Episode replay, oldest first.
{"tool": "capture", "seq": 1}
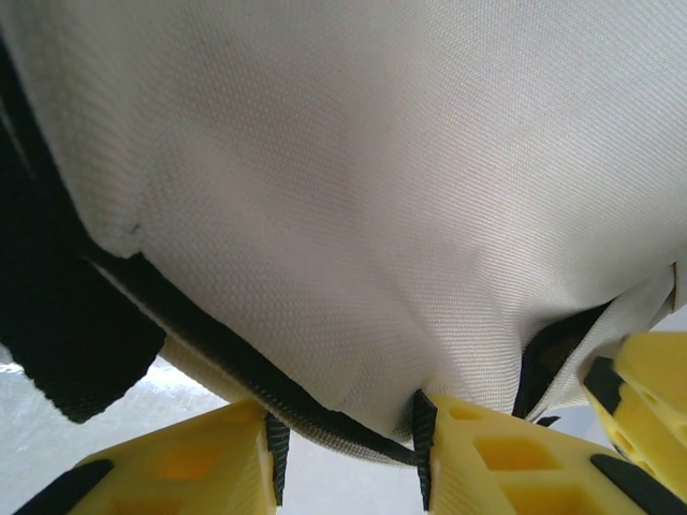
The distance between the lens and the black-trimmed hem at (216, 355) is 0.065 meters.
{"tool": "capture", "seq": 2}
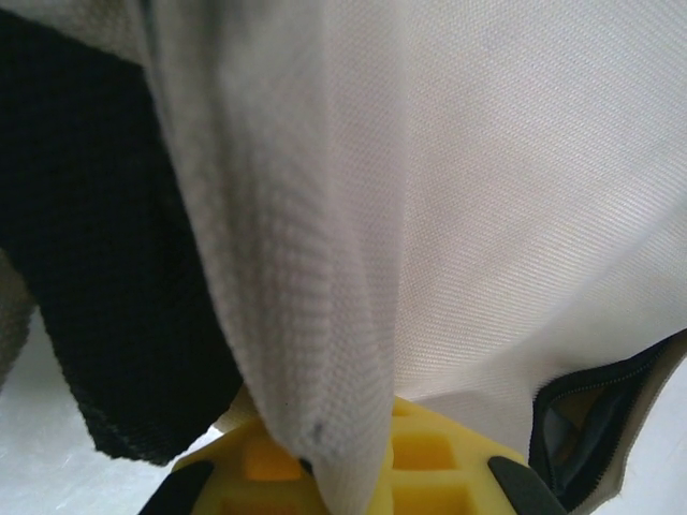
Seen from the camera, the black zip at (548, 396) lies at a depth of 0.141 meters.
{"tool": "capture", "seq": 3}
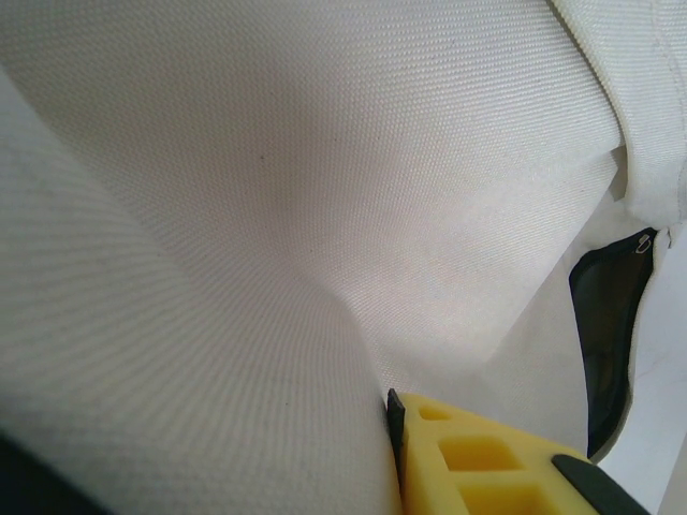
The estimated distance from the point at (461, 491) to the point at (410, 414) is 0.022 meters.
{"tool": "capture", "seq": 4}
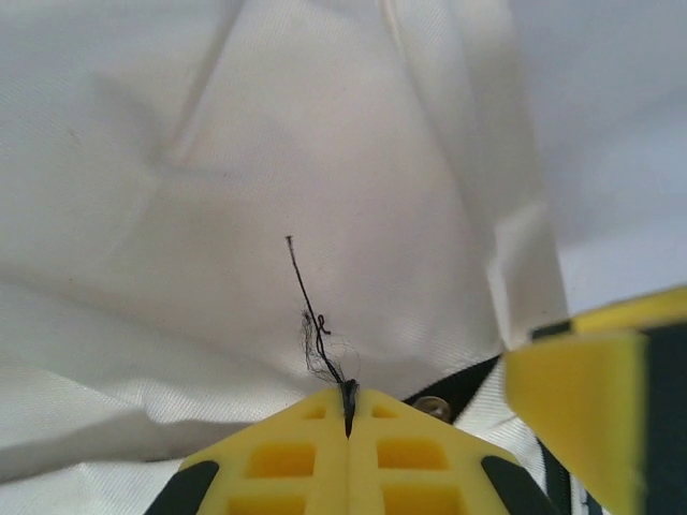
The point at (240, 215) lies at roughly 0.209 meters from the camera.
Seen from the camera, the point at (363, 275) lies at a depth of 0.218 meters.
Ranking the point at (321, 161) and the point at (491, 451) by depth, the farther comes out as the point at (321, 161).
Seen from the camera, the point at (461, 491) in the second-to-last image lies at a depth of 0.058 meters.
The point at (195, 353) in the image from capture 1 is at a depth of 0.065 meters.
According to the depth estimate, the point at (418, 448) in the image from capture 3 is 0.068 meters from the camera.
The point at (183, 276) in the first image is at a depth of 0.061 meters.
